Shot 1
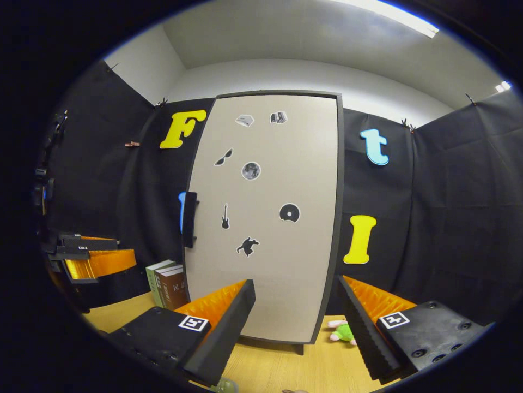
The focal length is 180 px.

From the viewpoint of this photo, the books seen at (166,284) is 43.8 cm away.
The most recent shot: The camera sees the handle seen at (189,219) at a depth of 37.0 cm.
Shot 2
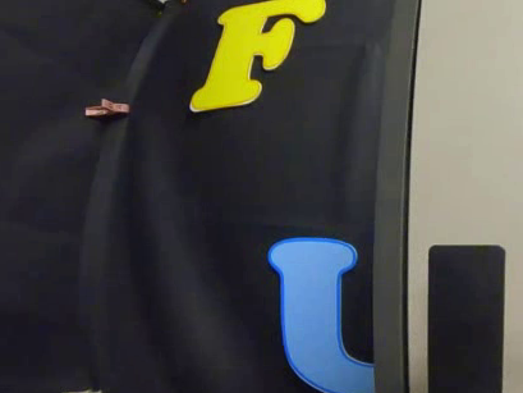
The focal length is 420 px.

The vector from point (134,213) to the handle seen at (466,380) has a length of 85.3 cm.
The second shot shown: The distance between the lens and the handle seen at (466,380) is 14.2 cm.
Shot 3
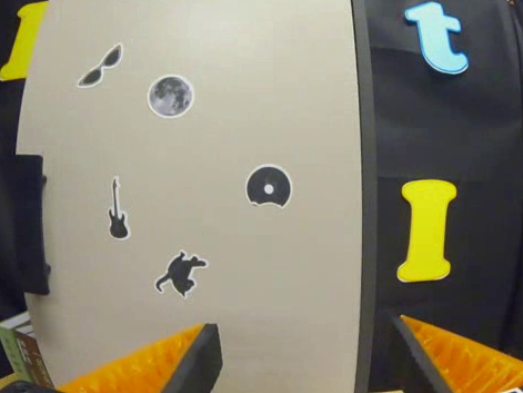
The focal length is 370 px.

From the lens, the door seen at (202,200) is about 30.4 cm away.
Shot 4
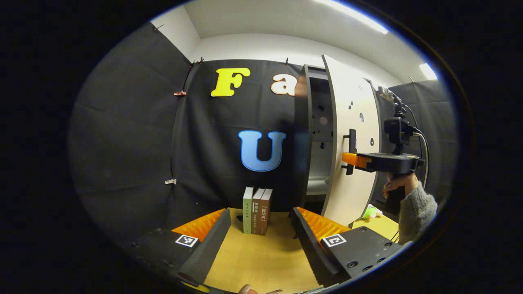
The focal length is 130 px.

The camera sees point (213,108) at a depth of 83.9 cm.
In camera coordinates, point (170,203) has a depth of 66.3 cm.
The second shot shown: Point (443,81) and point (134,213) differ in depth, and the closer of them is point (443,81).
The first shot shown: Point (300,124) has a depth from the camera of 36.6 cm.
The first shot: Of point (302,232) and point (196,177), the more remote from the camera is point (196,177).
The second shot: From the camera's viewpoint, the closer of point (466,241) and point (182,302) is point (466,241).
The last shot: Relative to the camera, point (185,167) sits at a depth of 80.6 cm.
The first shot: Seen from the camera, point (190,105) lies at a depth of 88.0 cm.
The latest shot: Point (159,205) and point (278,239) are 73.3 cm apart.
